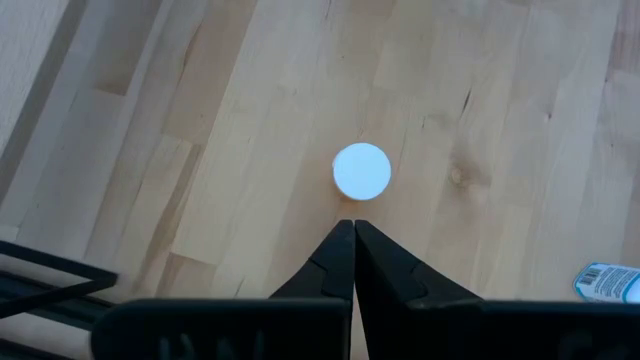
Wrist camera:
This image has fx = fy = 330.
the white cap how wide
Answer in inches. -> about 1.8 inches
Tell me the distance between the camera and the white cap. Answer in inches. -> about 9.9 inches
